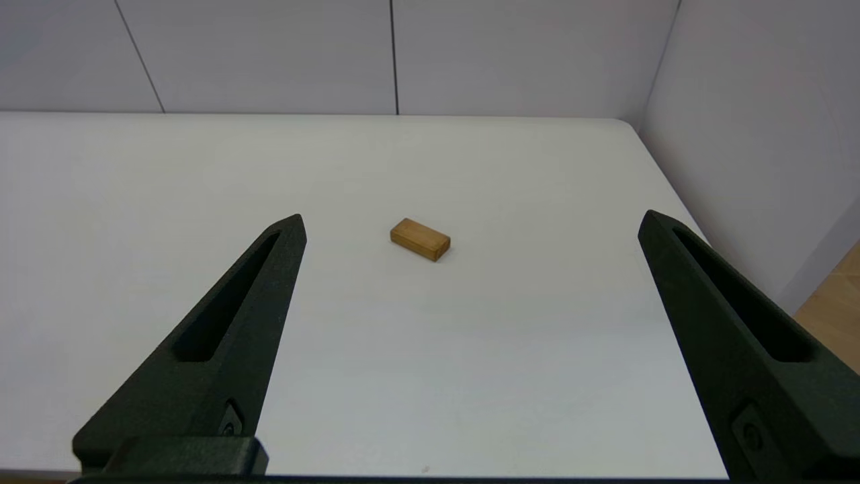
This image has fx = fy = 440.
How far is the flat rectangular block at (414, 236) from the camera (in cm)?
47.0
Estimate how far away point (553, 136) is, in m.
0.651
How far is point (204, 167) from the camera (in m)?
0.593
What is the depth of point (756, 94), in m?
0.437
